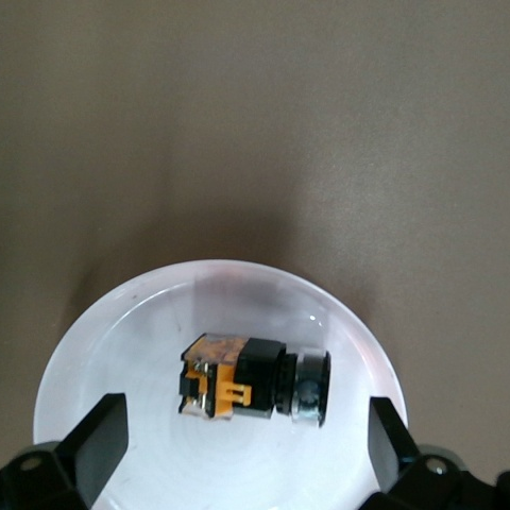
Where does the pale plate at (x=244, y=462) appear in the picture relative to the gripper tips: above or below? below
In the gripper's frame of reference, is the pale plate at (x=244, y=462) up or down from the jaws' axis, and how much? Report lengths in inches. 2.3 down
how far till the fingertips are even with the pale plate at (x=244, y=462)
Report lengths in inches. 2.0
